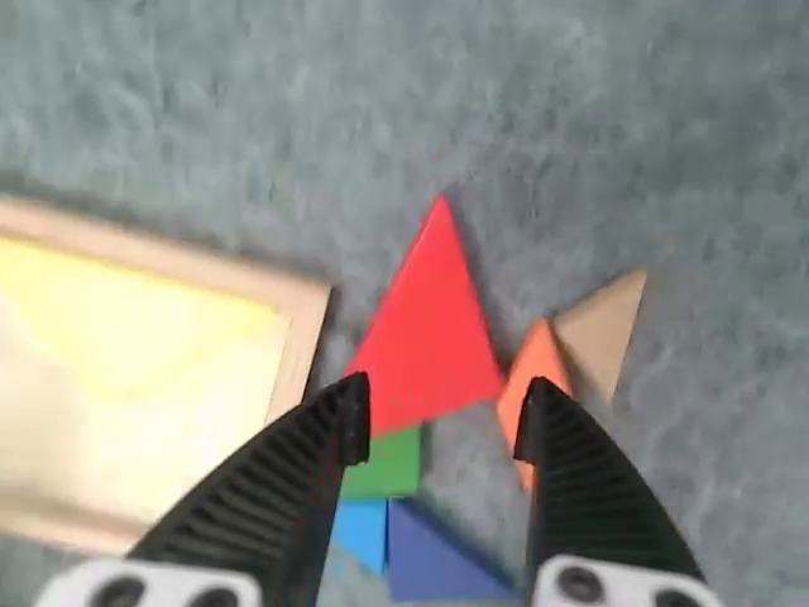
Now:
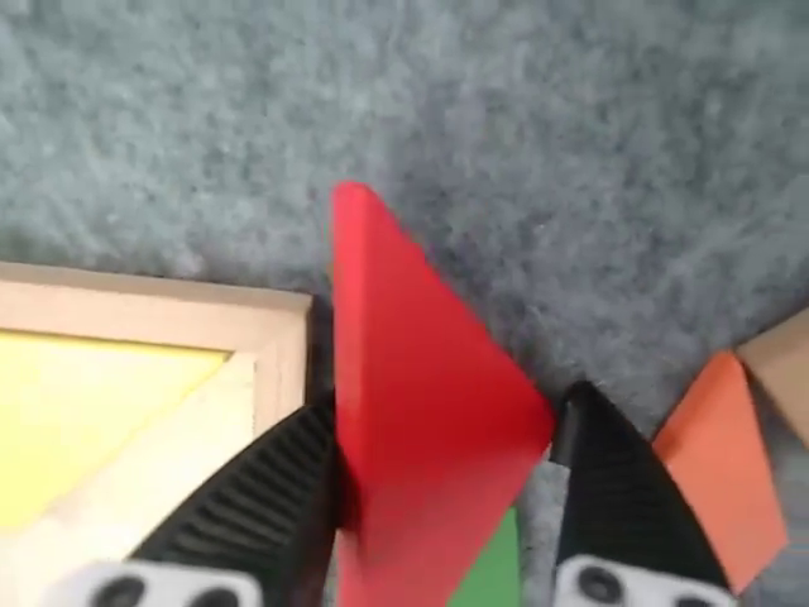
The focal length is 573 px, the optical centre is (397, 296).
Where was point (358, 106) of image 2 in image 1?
[337, 165]
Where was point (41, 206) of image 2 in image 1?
[147, 208]
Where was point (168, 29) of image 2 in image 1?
[236, 117]
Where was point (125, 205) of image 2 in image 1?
[198, 211]
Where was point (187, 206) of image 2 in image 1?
[234, 214]
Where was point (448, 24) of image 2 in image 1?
[388, 126]
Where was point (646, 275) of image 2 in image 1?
[497, 272]
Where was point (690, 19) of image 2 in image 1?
[515, 133]
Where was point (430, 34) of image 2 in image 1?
[378, 131]
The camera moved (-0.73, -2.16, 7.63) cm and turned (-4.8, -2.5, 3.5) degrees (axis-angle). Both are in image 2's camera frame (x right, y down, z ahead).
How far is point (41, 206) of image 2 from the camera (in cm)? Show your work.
Same point in image 1: (147, 208)
Lens distortion: small
Without the rotation = (147, 208) rotated by (4.8, 2.5, -3.5) degrees = (166, 175)
Parallax in x = 166 − 41 = 125 px
Pixels from centre = 166 − 397 = -231 px
Depth = (focal length × move right − pixels from centre × move ahead) / parallax = (573 × (-0.73) − (-231) × 7.63) / 125 = (-418.29 − (-1762.53)) / 125 = 1344.24 / 125 = 10.8 cm
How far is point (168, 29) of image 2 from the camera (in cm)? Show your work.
Same point in image 1: (236, 117)
Lens distortion: small
Without the rotation = (236, 117) rotated by (4.8, 2.5, -3.5) degrees = (246, 75)
Parallax in x = 246 − 168 = 78 px
Pixels from centre = 246 − 397 = -151 px
Depth = (focal length × move right − pixels from centre × move ahead) / parallax = (573 × (-0.73) − (-151) × 7.63) / 78 = (-418.29 − (-1152.13)) / 78 = 733.84 / 78 = 9.4 cm
